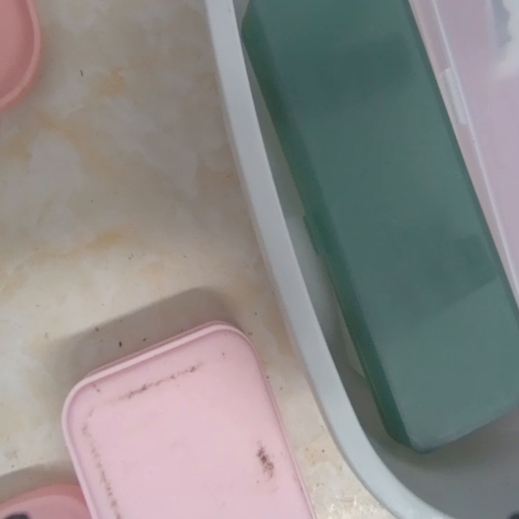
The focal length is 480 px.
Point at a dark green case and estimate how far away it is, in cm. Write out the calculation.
Location: (329, 30)
Endpoints: (309, 230), (468, 174)
Size in pixels = sqrt((468 - 309)^2 + (230 - 174)^2) = 169 px
Physical size: about 7.2 cm
Depth = focal length * physical size / size in pixels = 480 * 7.2 / 169 = 20.4 cm
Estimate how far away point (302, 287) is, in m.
0.159
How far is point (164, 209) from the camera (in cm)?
24.0
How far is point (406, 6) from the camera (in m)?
0.207
